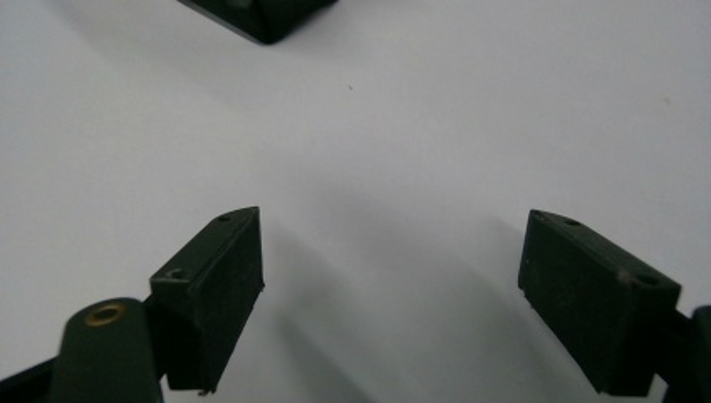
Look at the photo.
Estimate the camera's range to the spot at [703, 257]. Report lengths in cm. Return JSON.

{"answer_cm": 11.3}

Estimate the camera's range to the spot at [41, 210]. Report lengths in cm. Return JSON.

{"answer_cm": 13.3}

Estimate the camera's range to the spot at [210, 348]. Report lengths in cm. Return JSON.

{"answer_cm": 7.0}

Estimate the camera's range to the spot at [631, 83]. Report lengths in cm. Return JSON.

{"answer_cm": 15.1}

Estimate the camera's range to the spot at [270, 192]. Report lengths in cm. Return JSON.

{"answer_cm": 13.3}

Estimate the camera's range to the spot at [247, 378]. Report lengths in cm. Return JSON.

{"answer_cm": 10.3}

